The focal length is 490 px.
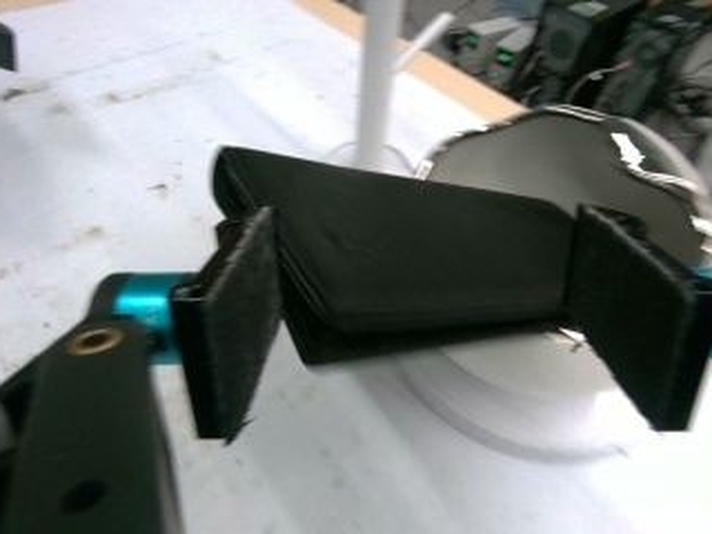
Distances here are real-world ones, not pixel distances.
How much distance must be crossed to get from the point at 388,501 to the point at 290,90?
0.334m

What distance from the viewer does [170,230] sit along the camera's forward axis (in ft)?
1.005

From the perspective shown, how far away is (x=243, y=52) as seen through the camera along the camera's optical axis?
17.80 inches

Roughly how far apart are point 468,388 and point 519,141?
0.411ft

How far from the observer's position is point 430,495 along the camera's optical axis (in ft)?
0.696

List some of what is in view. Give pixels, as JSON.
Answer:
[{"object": "pouch", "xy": [406, 256]}]

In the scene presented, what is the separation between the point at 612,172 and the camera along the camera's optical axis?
8.07 inches

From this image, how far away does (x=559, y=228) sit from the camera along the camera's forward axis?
0.663 ft

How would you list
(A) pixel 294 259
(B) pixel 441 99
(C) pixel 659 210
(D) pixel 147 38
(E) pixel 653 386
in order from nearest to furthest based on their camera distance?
(E) pixel 653 386
(A) pixel 294 259
(C) pixel 659 210
(B) pixel 441 99
(D) pixel 147 38

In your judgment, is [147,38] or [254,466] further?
[147,38]

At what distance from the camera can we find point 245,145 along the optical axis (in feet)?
1.196

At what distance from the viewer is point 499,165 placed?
0.243 m

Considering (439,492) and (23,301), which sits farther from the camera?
(23,301)

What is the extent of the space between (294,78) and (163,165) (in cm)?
14.9

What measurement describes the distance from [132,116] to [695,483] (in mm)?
428

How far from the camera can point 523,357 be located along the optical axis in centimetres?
19.1

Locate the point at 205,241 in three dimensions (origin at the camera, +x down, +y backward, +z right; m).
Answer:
(-0.016, -0.301, -0.091)

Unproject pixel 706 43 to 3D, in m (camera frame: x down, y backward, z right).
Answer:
(-0.910, -1.861, 1.425)
